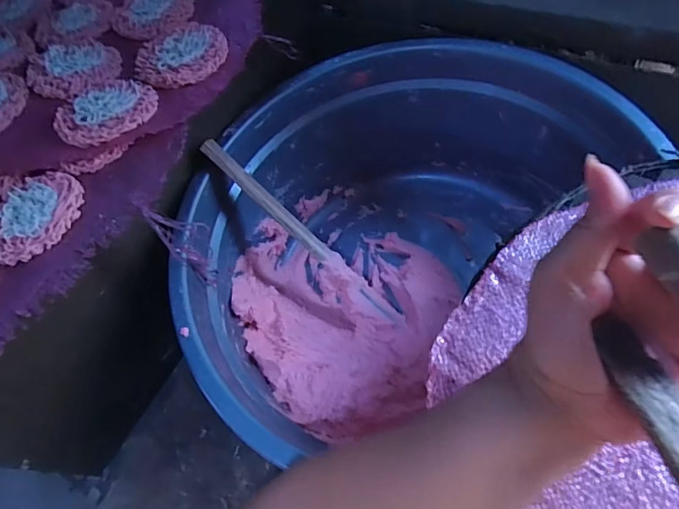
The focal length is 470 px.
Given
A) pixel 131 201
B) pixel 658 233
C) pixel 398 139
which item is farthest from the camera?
pixel 398 139

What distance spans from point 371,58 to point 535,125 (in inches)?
7.02

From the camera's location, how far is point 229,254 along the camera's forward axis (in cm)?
46.7

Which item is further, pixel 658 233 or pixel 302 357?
pixel 302 357

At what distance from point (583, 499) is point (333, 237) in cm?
38.5

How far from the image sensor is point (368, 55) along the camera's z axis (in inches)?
18.40

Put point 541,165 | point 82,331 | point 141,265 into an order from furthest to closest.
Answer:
1. point 541,165
2. point 141,265
3. point 82,331

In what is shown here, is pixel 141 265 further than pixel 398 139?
No

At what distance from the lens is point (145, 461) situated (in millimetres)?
495

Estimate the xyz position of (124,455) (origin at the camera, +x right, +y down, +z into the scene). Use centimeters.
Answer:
(-23.1, 21.6, 50.0)

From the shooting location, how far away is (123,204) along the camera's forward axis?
342 mm

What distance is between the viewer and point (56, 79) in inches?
15.89

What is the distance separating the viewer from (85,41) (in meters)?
0.439

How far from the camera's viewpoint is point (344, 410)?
0.405 m

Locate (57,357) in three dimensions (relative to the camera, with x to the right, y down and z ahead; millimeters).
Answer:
(-224, 82, 370)

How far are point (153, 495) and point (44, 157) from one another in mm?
347

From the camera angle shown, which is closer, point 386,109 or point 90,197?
point 90,197

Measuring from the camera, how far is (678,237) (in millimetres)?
176

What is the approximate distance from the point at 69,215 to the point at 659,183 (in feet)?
1.419

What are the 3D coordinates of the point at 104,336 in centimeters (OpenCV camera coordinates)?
(-20.9, 7.4, 41.5)

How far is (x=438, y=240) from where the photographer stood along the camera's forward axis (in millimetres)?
556

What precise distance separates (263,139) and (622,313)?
0.365 m

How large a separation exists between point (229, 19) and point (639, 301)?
0.403m
